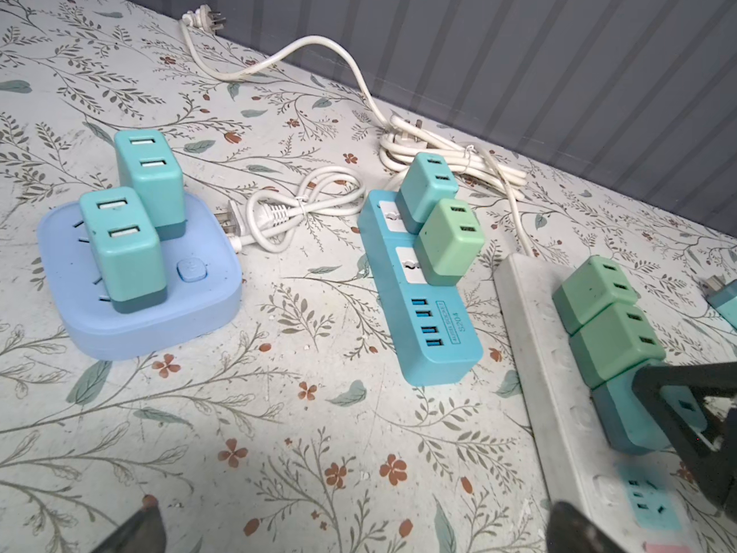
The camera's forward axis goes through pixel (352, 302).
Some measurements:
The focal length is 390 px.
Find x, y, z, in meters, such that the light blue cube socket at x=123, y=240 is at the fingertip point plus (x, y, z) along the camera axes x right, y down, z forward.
-0.104, -0.078, 0.080
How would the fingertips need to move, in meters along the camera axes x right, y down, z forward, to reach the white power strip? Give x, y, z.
0.157, 0.050, 0.140
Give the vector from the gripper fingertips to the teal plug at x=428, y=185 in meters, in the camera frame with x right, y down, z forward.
0.055, -0.133, 0.188
